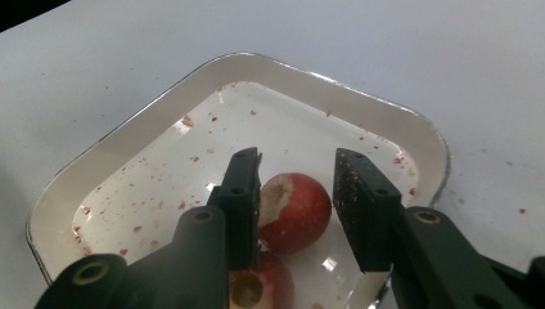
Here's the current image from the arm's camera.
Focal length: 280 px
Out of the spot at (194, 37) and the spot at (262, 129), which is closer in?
The spot at (262, 129).
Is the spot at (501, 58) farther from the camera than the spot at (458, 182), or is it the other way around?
The spot at (501, 58).
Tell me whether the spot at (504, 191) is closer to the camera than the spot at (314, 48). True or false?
True.
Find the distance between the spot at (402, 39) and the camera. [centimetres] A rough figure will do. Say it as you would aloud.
Nineteen centimetres.
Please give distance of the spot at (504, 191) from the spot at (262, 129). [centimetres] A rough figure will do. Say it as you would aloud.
Eleven centimetres.
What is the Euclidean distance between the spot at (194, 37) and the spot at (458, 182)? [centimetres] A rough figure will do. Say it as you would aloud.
Twenty-two centimetres.
